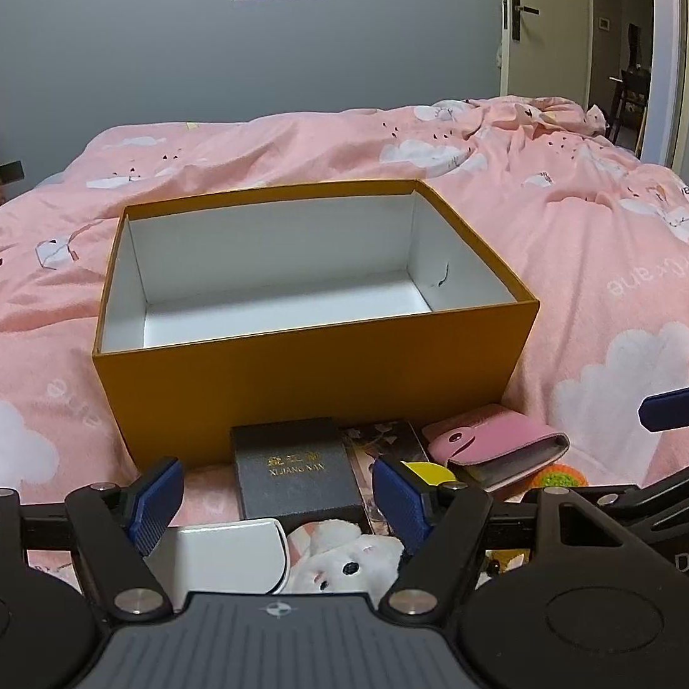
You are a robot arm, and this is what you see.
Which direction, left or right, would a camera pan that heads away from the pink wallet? left
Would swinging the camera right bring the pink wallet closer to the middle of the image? yes
